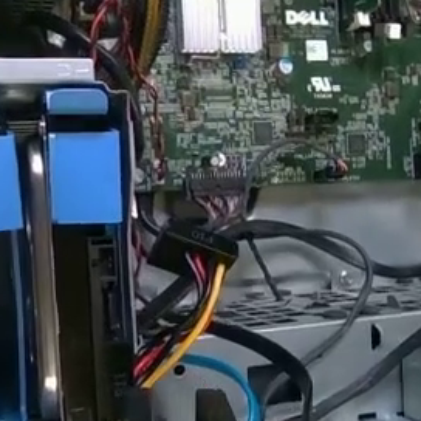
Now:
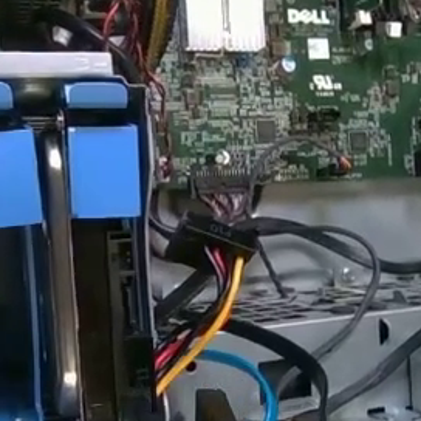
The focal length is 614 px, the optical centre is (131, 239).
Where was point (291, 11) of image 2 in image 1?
[289, 12]
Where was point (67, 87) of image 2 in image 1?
[48, 93]
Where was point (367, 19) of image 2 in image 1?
[366, 20]
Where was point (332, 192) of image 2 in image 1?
[329, 194]
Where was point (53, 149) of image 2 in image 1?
[35, 154]
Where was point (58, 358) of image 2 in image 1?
[39, 362]
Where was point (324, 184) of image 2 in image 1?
[321, 187]
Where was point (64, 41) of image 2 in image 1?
[59, 42]
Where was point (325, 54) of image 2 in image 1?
[324, 56]
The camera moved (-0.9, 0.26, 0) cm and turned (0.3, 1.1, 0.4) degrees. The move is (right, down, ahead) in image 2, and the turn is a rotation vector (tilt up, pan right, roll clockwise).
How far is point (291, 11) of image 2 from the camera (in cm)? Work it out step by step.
Same point in image 1: (289, 12)
Lens distortion: small
Without the rotation = (289, 12) rotated by (-0.3, -1.1, -0.4) degrees = (275, 16)
Disparity in x = 275 - 291 = -16 px
Pixels from centre = 275 - 131 = 144 px
Depth = (focal length · move right - pixels from centre · move ahead) / disparity = (614 · (-0.9) - 144 · 0) / (-16) = (-552.6 - 0) / (-16) = -552.6 / (-16) = 34.5 cm
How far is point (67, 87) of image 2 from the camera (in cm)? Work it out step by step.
Same point in image 1: (48, 93)
Lens distortion: small
Without the rotation = (48, 93) rotated by (-0.3, -1.1, -0.4) degrees = (35, 97)
Disparity in x = 35 - 67 = -32 px
Pixels from centre = 35 - 131 = -96 px
Depth = (focal length · move right - pixels from centre · move ahead) / disparity = (614 · (-0.9) - (-96) · 0) / (-32) = (-552.6 - 0) / (-32) = -552.6 / (-32) = 17.3 cm
